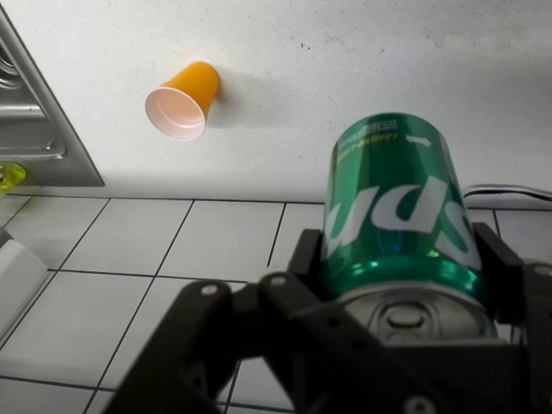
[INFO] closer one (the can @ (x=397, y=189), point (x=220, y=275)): The can @ (x=397, y=189).
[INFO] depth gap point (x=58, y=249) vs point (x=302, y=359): 0.78 m.
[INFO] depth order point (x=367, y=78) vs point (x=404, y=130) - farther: Point (x=367, y=78).
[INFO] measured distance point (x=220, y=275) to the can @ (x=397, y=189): 0.65 m.
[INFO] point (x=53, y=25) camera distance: 0.70 m.
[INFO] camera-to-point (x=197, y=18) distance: 0.63 m.
